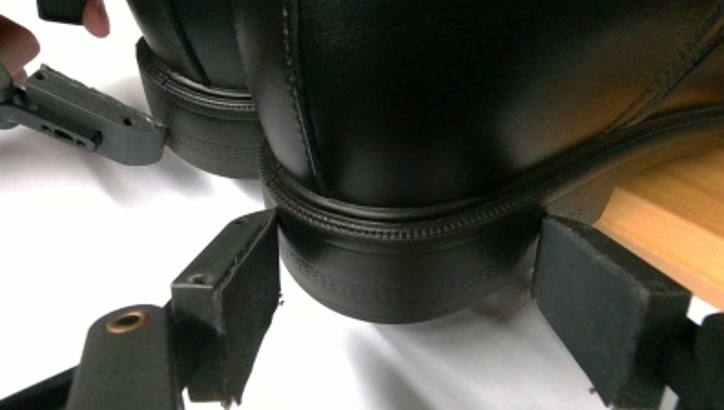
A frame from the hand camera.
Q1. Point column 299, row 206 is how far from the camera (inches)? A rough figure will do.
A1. 3 in.

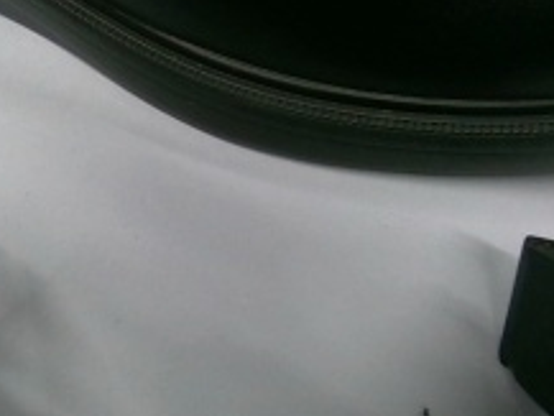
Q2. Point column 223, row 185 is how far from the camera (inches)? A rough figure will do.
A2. 6 in.

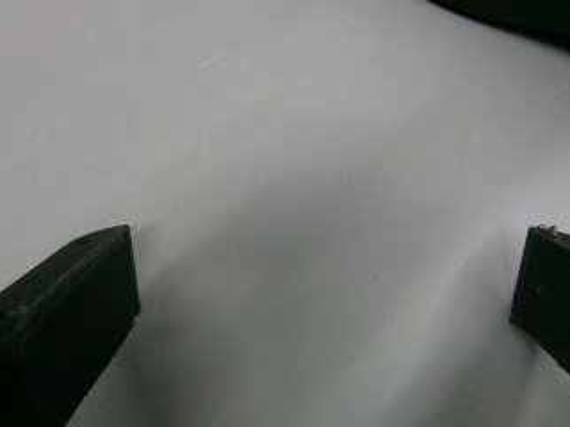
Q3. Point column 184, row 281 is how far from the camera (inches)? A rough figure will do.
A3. 4 in.

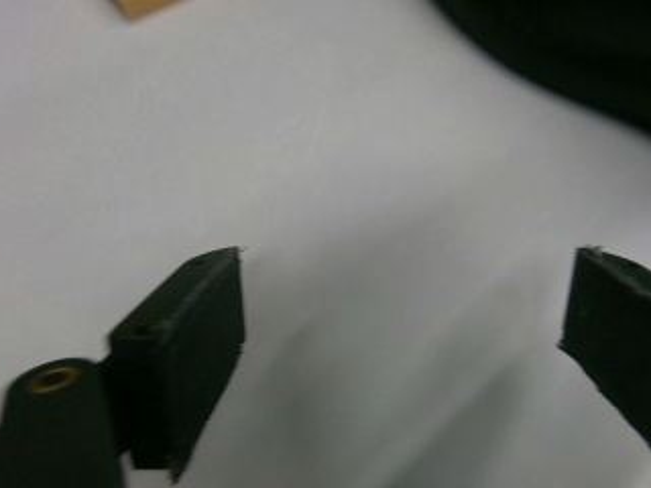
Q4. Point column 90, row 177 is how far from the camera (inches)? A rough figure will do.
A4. 6 in.

